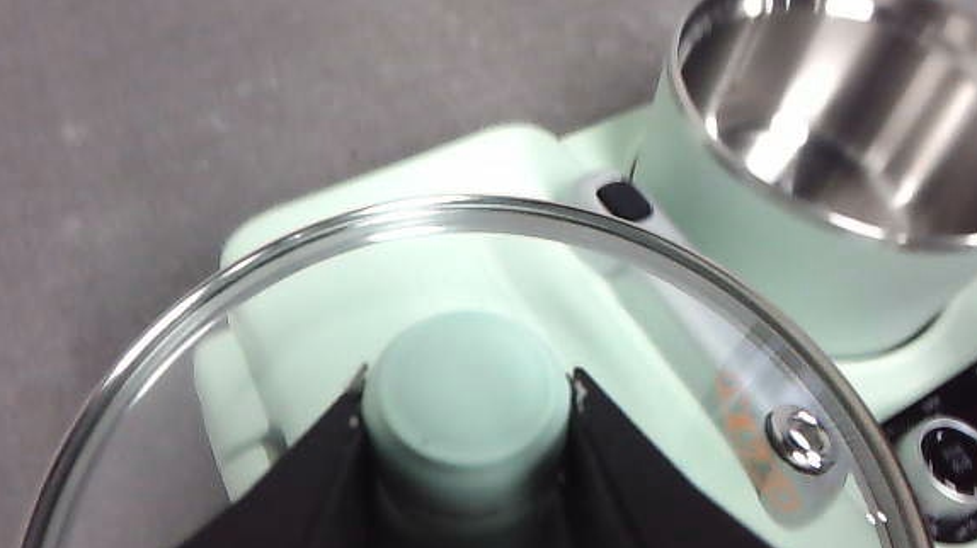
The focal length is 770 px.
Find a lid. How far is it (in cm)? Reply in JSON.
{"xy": [477, 320], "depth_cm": 11.5}
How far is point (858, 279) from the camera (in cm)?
28.7
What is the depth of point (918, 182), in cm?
38.0
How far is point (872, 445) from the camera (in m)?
0.146
